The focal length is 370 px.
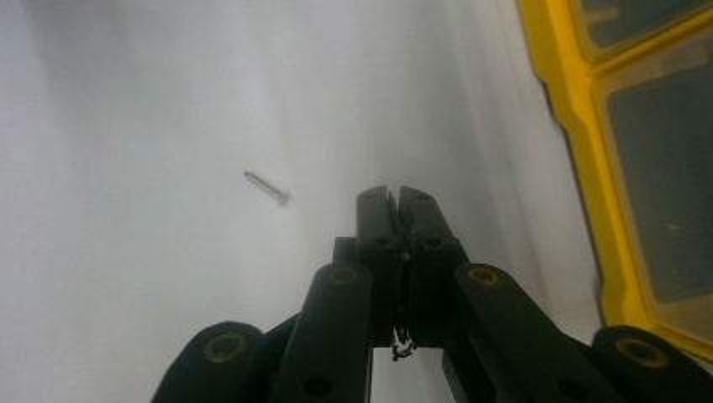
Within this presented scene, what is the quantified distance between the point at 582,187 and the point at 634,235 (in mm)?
32

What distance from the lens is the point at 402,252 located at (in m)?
0.082

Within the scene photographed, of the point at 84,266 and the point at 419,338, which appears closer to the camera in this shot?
the point at 419,338

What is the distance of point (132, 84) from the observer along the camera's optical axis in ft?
0.577

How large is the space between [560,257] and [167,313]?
20.1 cm

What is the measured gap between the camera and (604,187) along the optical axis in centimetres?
16.7

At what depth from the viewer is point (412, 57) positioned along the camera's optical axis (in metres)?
0.184

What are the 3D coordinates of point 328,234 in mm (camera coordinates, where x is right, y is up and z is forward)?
(-13, -16, 182)

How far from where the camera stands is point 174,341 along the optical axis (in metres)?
0.178

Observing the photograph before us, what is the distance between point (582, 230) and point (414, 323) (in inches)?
6.00

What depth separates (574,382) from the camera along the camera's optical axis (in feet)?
0.156

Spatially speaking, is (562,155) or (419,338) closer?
(419,338)

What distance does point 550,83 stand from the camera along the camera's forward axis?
17.6cm

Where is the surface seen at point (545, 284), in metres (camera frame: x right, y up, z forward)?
(0.099, -0.043, 0.189)

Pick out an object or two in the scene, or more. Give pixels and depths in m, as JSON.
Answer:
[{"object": "screw", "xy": [268, 187], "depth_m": 0.180}]

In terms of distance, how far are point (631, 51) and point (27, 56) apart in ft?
0.867

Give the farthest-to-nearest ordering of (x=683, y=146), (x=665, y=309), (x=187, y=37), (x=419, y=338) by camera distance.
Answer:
(x=187, y=37)
(x=665, y=309)
(x=683, y=146)
(x=419, y=338)

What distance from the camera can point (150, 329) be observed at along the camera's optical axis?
17.7 cm
